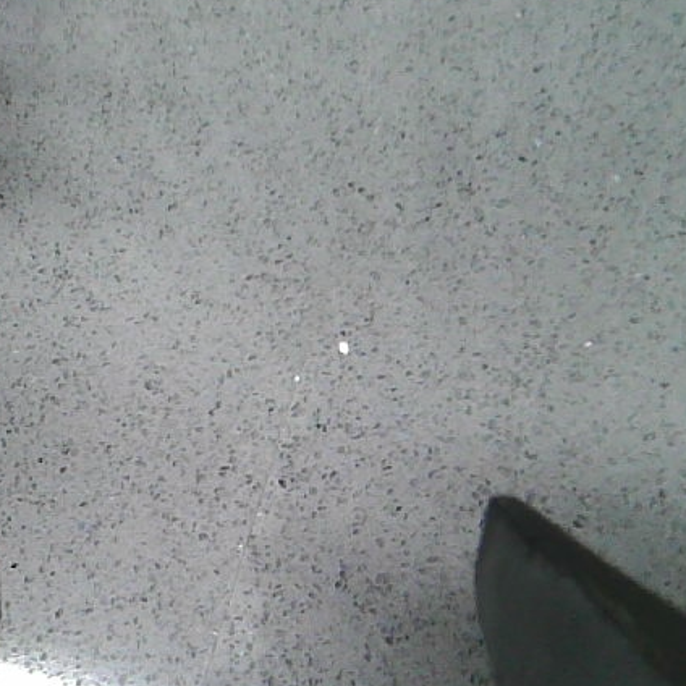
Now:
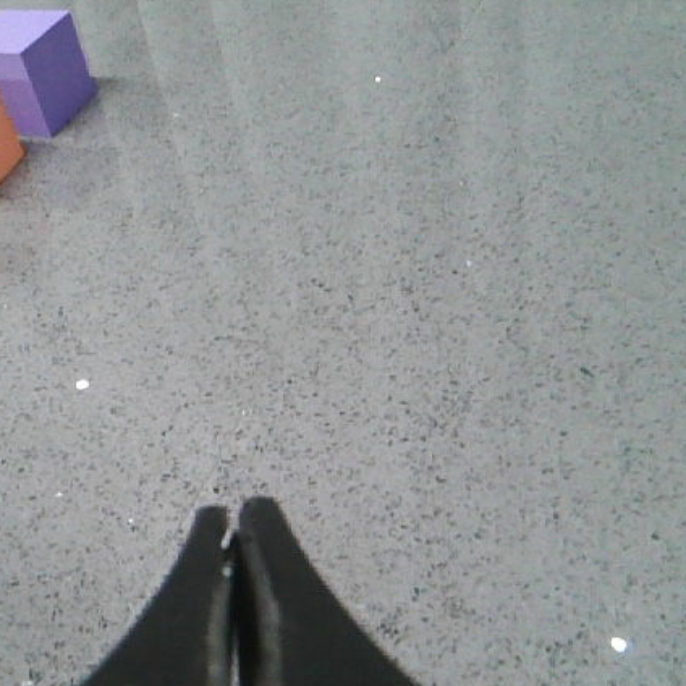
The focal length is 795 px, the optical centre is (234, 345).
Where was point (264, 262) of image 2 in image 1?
[287, 159]
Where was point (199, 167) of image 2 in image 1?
[181, 9]
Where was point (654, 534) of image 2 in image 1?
out of view
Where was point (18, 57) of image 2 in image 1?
out of view
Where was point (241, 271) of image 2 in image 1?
[262, 173]
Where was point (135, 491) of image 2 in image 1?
[194, 487]
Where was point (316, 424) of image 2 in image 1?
[382, 388]
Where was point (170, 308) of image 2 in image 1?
[186, 235]
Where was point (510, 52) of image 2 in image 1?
out of view
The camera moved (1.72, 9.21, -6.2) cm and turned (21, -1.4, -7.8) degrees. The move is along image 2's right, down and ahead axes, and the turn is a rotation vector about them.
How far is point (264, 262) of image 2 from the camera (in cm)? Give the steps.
In image 1: (287, 159)
Lens distortion: small
With the camera's turn undone = (287, 159) rotated by (-21, 1.4, 7.8) degrees = (310, 464)
Parallax in y = 464 - 262 = 202 px
Pixels from centre = 464 - 345 = 119 px
Depth = (focal length * move down - pixels from centre * move ahead) / parallax = (795 * 9.21 - 119 * (-6.2)) / 202 = (7321.95 - (-737.8)) / 202 = 8059.75 / 202 = 39.9 cm
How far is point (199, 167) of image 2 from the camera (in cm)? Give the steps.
In image 1: (181, 9)
Lens distortion: small
With the camera's turn undone = (181, 9) rotated by (-21, 1.4, 7.8) degrees = (227, 315)
Parallax in y = 315 - 167 = 148 px
Pixels from centre = 315 - 345 = -30 px
Depth = (focal length * move down - pixels from centre * move ahead) / parallax = (795 * 9.21 - (-30) * (-6.2)) / 148 = (7321.95 - 186) / 148 = 7135.95 / 148 = 48.2 cm
